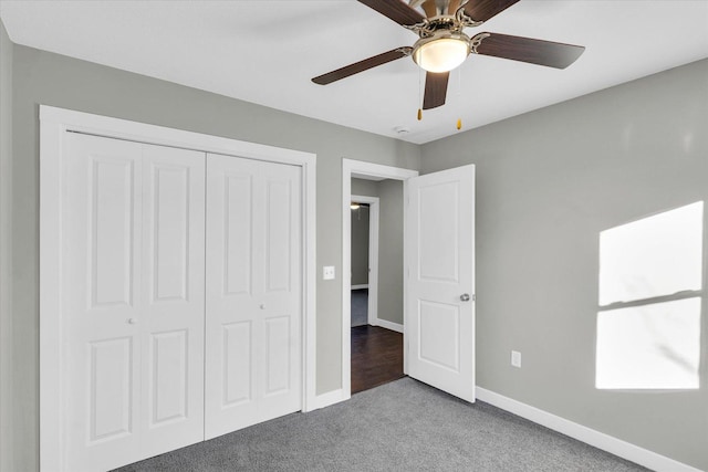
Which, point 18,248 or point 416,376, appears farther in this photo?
point 416,376

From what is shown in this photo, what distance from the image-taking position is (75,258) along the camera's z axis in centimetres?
206

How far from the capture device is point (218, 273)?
2535mm

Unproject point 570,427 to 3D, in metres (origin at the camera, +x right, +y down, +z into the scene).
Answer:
(1.56, 1.38, 2.55)

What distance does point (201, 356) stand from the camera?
2.46 meters

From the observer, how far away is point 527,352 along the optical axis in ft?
9.32

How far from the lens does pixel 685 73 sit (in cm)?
209

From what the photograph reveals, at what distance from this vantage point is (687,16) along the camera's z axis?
5.36 ft

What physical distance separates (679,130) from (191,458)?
11.9 ft

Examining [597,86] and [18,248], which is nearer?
[18,248]

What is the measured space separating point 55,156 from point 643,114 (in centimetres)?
352

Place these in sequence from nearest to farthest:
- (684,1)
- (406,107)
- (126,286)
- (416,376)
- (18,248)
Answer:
(684,1) < (18,248) < (126,286) < (406,107) < (416,376)

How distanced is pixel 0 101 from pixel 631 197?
3.55 meters

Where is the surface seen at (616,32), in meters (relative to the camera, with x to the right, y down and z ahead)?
(1.31, -1.02, 1.76)

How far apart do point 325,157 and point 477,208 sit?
1.46 m

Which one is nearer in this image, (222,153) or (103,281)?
(103,281)

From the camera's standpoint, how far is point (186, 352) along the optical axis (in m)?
2.41

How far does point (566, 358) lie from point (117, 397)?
10.0ft

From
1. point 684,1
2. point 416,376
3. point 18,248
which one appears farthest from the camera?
point 416,376

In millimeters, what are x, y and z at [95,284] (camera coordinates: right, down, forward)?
(-1549, 292, 2117)

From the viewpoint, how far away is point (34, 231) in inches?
75.1

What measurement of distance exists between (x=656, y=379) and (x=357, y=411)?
2057mm

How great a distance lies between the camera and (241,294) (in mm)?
2641
